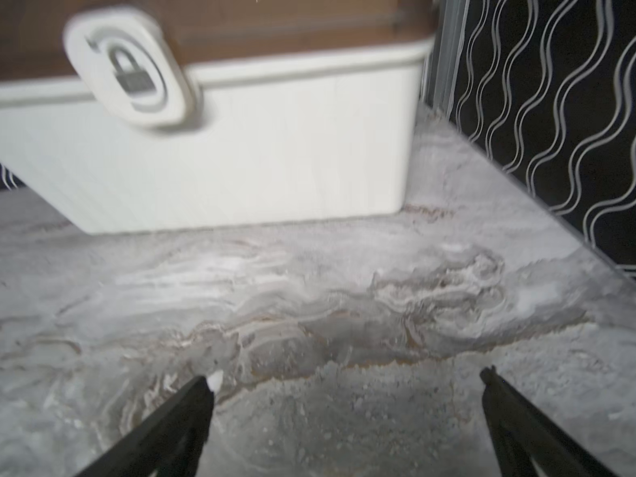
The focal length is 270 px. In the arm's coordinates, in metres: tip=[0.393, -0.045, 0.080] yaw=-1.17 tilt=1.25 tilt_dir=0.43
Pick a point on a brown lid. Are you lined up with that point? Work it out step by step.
Brown lid: pixel (253, 31)
Going straight down, the gripper lands at: (361, 440)
Gap right in the image ≈ -0.046 m
Gap up in the image ≈ 0.139 m
Image right, in the arm's axes = (cos(yaw), sin(yaw)) = (cos(-1.17), sin(-1.17)) = (0.390, -0.921)
Image up, in the arm's axes = (-sin(yaw), cos(yaw)) = (0.921, 0.390)
Move = gap right × image right + gap up × image up = -0.046 × (0.390, -0.921) + 0.139 × (0.921, 0.390) = (0.110, 0.097) m
Goal = tip + move = (0.393, -0.045) + (0.110, 0.097) = (0.503, 0.052) m
Distance to move = √(0.110² + 0.097²) = 0.147 m
Lined up (within 0.02 m)? 0.147 ≥ 0.02, so no
